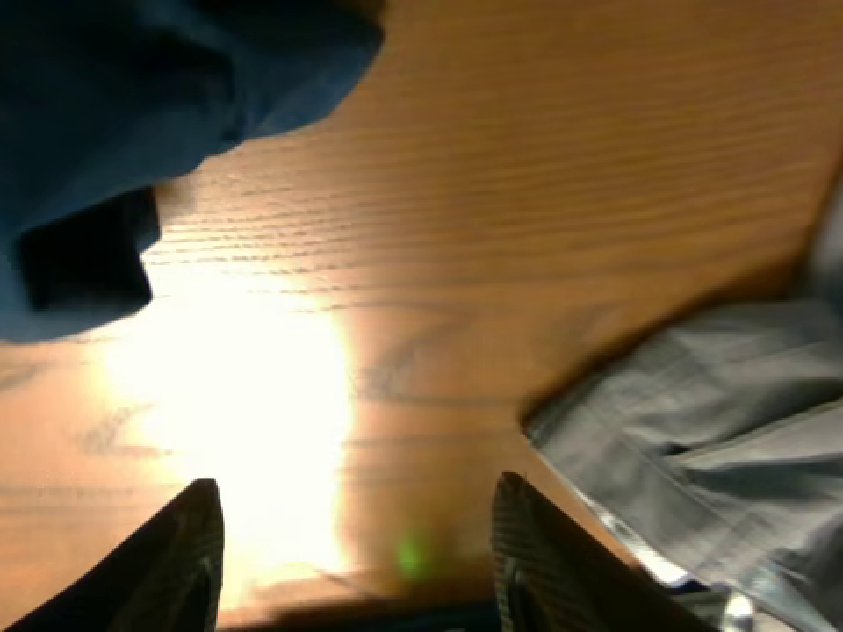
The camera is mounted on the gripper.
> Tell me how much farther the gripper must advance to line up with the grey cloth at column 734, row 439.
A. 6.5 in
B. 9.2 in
A
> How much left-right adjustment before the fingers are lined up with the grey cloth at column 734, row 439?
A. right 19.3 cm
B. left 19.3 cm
A
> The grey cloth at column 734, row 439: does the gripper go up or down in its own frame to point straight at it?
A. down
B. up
A
